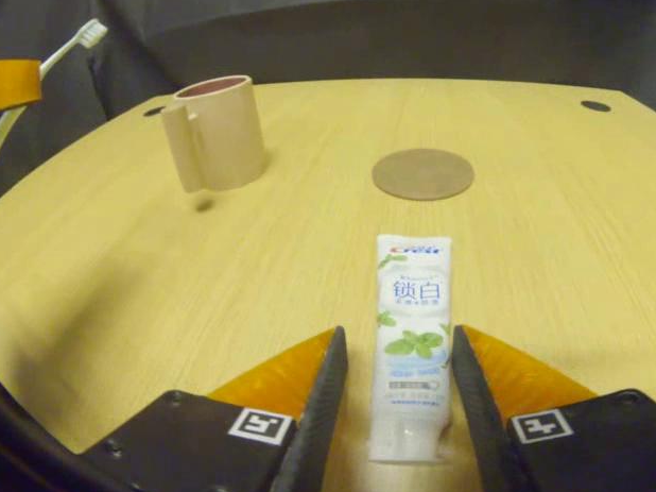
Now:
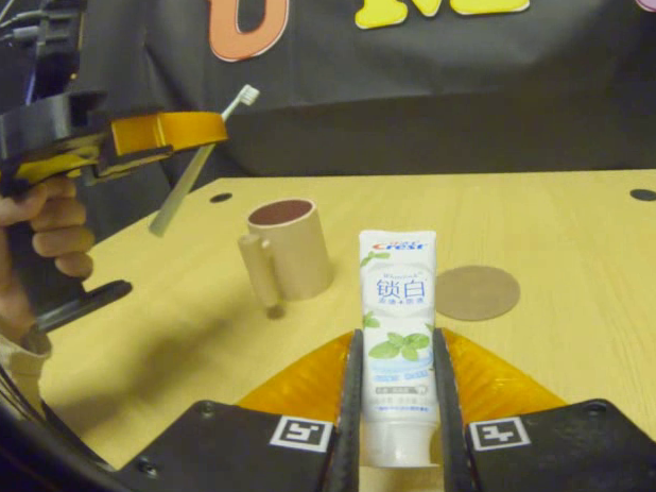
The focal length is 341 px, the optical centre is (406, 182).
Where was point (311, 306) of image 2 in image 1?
[242, 194]
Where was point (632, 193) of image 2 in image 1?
[583, 103]
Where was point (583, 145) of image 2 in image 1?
[532, 58]
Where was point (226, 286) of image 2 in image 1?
[152, 189]
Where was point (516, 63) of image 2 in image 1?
out of view
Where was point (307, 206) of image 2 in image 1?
[241, 80]
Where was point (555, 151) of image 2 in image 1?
[503, 62]
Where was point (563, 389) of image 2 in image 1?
[540, 269]
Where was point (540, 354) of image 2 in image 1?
[506, 231]
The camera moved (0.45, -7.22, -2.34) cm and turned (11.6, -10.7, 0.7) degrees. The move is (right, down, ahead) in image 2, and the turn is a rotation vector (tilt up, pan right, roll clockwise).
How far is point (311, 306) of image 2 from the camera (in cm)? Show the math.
Same point in image 1: (242, 194)
Lens distortion: too large to triangulate
Estimated depth ≈ 31.7 cm
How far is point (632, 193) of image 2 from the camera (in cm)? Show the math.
Same point in image 1: (583, 103)
Lens distortion: too large to triangulate
Estimated depth ≈ 48.5 cm
